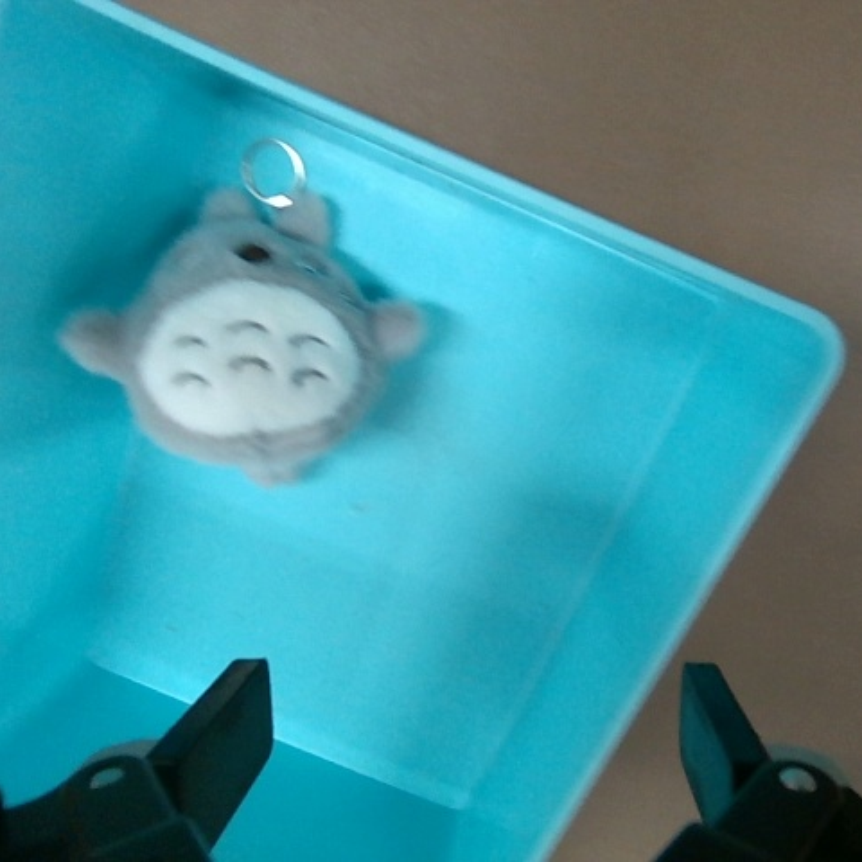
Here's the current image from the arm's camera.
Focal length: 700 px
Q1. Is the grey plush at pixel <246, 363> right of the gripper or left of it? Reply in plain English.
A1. To center on the grey plush at pixel <246, 363>, the arm must translate left.

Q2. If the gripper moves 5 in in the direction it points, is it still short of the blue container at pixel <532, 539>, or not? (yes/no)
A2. yes

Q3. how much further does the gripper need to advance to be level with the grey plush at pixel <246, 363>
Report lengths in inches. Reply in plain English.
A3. The approach-axis offset between the TCP and the grey plush at pixel <246, 363> is 3.1 in.

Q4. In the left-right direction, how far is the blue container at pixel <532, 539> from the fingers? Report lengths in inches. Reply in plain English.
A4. Measured sideways from the fingers, the position of the blue container at pixel <532, 539> is 0.6 in right.

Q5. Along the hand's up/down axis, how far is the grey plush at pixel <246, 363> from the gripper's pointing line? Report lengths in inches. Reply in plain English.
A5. The gripper's vertical error to the grey plush at pixel <246, 363>, expressed in its own frame, is 3.2 in up.

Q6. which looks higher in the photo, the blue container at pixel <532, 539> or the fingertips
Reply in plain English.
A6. In the photo, the blue container at pixel <532, 539> appears higher than the fingertips.

